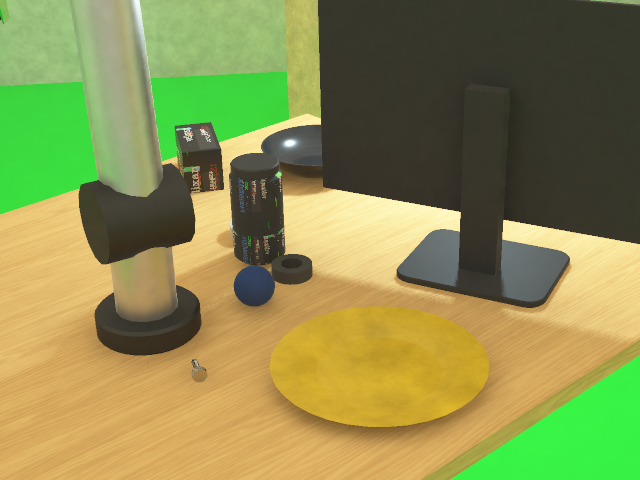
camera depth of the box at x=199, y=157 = 6.0 ft
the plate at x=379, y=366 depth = 4.5 ft
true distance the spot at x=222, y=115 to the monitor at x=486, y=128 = 9.7 ft
